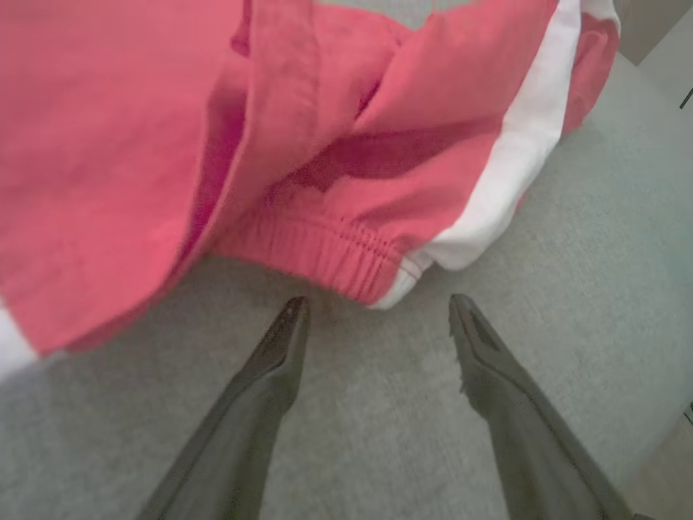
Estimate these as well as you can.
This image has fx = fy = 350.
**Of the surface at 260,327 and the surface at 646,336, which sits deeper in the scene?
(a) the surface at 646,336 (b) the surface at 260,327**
a

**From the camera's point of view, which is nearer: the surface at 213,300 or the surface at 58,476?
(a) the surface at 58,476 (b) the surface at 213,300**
a

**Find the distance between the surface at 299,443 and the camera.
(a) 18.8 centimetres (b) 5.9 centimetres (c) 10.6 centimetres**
c

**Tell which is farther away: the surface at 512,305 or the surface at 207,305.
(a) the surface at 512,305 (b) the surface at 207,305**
a

